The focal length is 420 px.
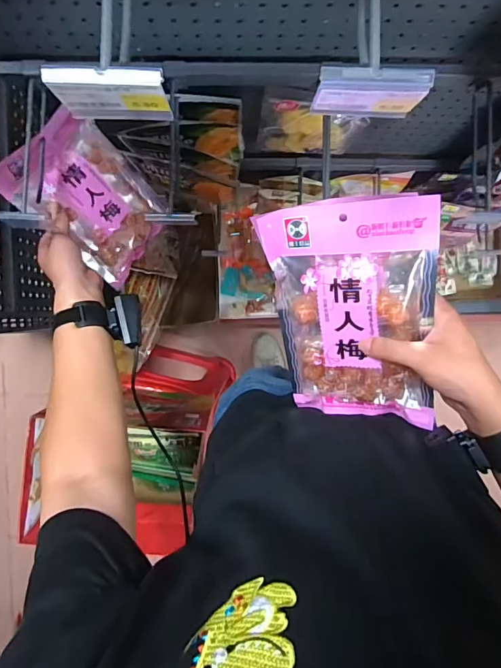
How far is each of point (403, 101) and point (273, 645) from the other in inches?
13.07

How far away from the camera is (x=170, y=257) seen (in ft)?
4.03

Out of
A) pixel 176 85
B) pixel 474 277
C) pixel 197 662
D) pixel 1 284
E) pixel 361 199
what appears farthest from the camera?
pixel 474 277

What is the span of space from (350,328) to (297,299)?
67mm

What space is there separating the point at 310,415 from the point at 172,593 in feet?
0.81

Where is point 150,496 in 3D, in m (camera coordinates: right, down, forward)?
(-0.219, 0.355, 0.937)

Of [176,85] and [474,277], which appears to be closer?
[176,85]

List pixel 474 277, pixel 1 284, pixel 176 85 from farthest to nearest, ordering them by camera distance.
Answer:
1. pixel 474 277
2. pixel 1 284
3. pixel 176 85

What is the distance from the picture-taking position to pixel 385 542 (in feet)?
1.02

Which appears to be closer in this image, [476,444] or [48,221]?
[476,444]

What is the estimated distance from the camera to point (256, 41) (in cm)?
51.1

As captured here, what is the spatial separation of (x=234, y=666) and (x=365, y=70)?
341 millimetres

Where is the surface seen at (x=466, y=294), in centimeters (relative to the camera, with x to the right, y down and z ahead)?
(66.5, -12.2, 129.5)

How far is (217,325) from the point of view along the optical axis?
149.7 cm

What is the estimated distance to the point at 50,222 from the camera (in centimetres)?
59.8

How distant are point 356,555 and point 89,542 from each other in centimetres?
20.7

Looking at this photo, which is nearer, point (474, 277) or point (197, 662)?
point (197, 662)

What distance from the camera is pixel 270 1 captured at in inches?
17.72

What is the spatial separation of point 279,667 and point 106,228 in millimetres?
593

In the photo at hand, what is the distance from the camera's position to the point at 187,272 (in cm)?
126.3

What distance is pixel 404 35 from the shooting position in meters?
0.52

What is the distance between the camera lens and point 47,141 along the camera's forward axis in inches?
22.44

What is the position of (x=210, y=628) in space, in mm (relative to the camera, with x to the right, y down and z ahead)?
(-26, 191, 279)
